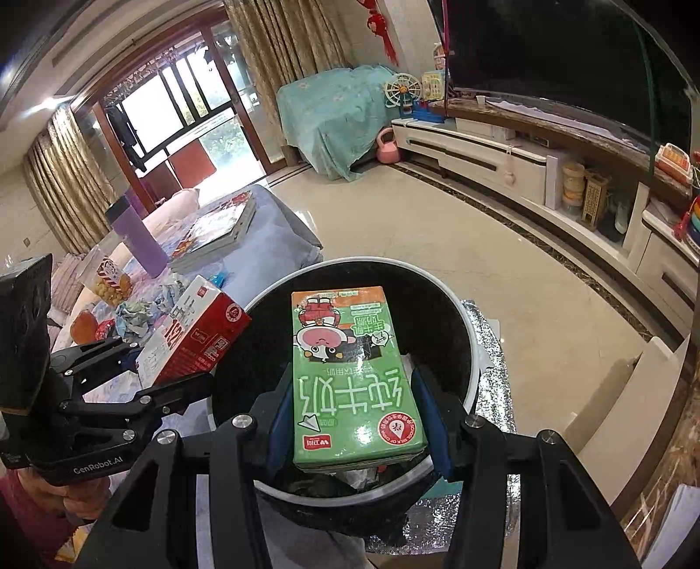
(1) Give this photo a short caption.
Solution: Gripper holding a carton over a bin
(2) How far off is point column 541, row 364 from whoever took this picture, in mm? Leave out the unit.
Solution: 534
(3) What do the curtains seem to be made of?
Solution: Patterned fabric
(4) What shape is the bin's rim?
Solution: The bin's rim is round.
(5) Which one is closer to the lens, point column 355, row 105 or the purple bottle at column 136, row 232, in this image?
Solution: purple bottle at column 136, row 232
